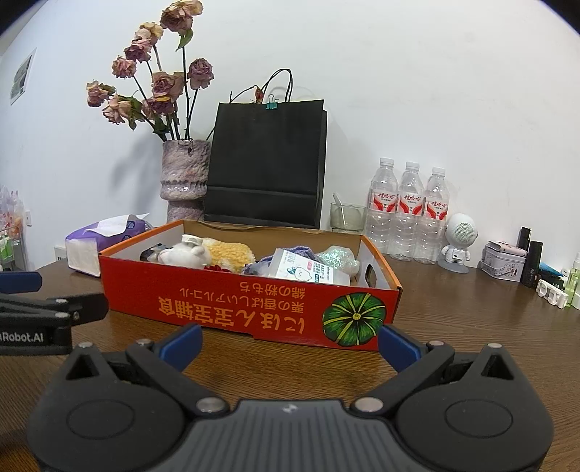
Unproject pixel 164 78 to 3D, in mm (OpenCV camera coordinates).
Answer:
(-262, -377, 416)

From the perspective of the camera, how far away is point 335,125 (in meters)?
0.58

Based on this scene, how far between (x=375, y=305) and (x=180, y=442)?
217mm

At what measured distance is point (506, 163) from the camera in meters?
0.50

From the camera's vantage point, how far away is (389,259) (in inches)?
23.16

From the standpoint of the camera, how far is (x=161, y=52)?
1.931ft

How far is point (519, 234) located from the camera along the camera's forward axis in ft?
1.76

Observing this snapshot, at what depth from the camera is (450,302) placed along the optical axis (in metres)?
0.38

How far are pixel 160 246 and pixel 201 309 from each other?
18.2 cm

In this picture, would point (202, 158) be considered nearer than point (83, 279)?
No

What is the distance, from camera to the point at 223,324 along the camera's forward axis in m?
0.26

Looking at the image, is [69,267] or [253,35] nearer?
[69,267]

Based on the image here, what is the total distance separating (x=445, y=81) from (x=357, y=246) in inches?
19.87

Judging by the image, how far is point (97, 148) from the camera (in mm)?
746

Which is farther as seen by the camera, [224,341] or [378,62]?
[378,62]

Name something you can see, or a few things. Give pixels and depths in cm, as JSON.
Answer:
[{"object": "glittery bag", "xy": [337, 256], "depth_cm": 39.4}, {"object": "white carton", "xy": [307, 272], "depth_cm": 26.1}]

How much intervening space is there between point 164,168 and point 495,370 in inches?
27.04

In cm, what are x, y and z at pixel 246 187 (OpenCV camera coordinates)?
(-9.7, -16.1, 56.1)
